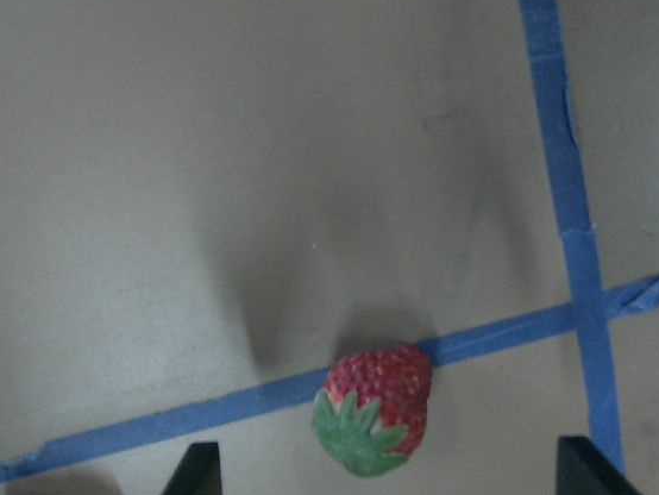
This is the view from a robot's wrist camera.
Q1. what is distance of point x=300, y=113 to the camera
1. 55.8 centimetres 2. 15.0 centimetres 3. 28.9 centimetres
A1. 2

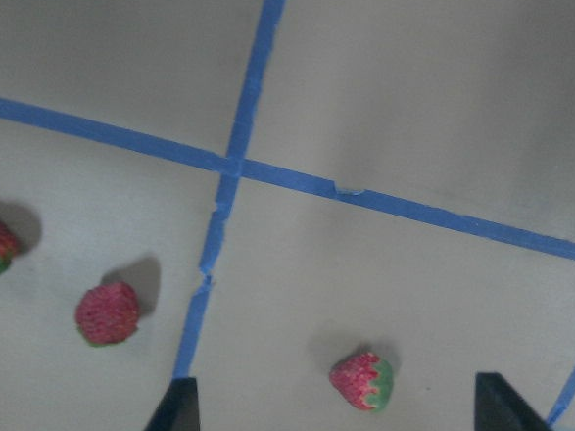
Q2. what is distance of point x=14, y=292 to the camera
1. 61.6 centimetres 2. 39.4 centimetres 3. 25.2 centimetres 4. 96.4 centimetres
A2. 3

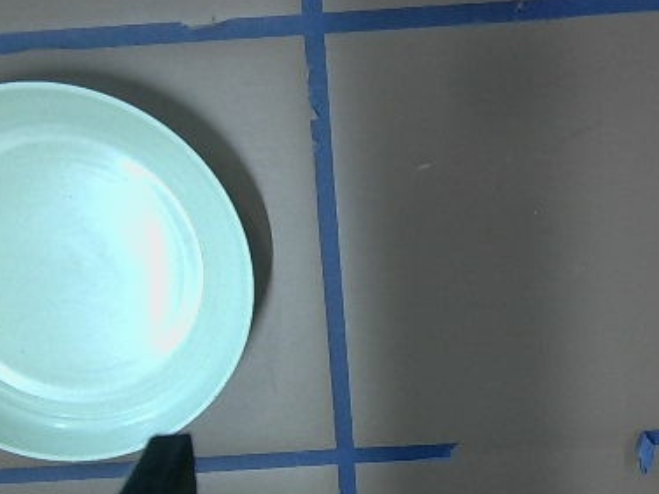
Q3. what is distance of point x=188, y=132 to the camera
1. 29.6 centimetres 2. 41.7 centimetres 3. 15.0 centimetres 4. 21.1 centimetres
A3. 2

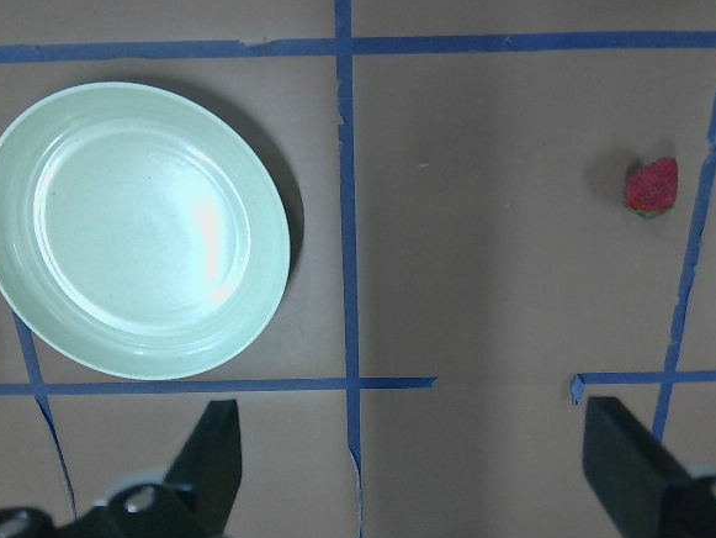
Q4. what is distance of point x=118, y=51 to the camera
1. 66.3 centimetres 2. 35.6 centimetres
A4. 2

